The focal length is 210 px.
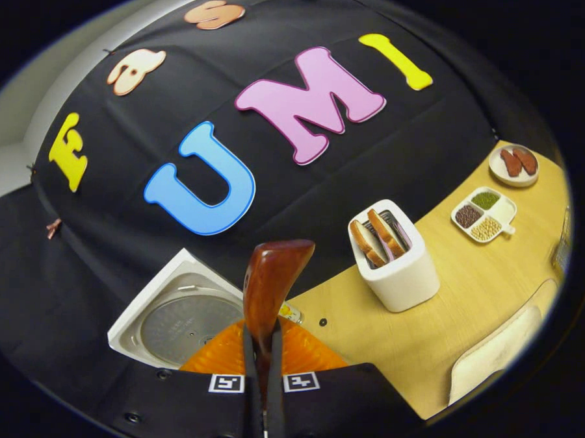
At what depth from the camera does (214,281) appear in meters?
0.244

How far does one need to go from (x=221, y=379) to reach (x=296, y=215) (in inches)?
21.86

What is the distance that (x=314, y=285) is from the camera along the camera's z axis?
0.696m

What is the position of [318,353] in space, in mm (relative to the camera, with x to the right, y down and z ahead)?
(16, 76, 84)

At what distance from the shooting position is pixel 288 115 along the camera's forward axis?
1.628 ft

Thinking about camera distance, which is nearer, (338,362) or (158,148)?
(338,362)

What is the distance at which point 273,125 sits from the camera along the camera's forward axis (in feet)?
1.658

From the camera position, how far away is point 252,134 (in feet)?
1.678

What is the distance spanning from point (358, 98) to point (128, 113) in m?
0.704

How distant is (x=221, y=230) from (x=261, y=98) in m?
0.452

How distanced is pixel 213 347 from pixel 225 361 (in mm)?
16

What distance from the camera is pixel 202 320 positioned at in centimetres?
25.1

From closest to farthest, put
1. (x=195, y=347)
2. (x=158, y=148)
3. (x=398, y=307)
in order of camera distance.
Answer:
(x=195, y=347), (x=398, y=307), (x=158, y=148)

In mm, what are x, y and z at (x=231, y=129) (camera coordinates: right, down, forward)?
(-155, -278, 500)

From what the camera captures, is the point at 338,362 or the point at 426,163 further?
the point at 426,163

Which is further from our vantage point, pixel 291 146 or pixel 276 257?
pixel 291 146

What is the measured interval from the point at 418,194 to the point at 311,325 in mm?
559

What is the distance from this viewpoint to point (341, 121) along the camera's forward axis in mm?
508

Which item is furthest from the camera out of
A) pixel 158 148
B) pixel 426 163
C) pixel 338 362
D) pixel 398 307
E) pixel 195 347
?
pixel 426 163

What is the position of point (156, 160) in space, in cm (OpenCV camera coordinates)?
(-38.9, -20.2, 49.7)

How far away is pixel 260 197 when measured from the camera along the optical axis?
0.578m

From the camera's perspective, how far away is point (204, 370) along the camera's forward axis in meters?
0.063

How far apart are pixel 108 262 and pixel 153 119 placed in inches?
24.04
